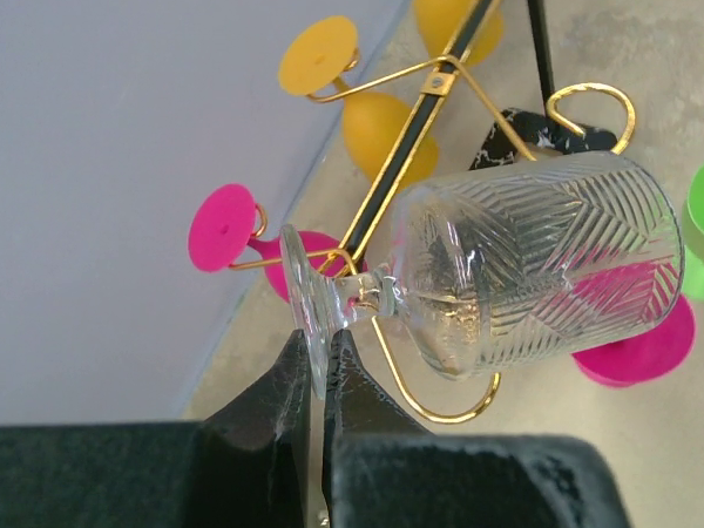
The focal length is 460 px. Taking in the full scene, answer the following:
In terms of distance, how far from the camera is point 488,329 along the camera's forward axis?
0.13 metres

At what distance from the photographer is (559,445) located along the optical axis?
0.03m

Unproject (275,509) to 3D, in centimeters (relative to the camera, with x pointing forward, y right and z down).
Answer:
(5.5, -0.9, 3.0)

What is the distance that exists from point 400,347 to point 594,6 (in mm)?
494

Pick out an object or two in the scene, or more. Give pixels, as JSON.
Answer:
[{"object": "glass", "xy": [532, 259]}]

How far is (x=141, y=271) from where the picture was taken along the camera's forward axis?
57.2cm

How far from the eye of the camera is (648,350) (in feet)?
1.05

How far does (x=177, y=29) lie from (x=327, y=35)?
0.23 m

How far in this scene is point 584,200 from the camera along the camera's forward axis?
13.6 cm

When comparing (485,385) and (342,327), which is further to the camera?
(485,385)

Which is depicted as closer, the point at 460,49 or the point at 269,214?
the point at 460,49

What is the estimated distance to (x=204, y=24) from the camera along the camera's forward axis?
514mm

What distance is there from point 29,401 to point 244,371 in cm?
25.8

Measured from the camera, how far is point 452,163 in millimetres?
595

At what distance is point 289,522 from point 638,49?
2.127ft

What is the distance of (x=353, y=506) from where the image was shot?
30 millimetres

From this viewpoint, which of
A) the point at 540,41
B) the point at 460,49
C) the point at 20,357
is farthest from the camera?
the point at 20,357

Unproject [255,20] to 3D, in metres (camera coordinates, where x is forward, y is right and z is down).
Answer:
(0.559, -0.120, -0.301)
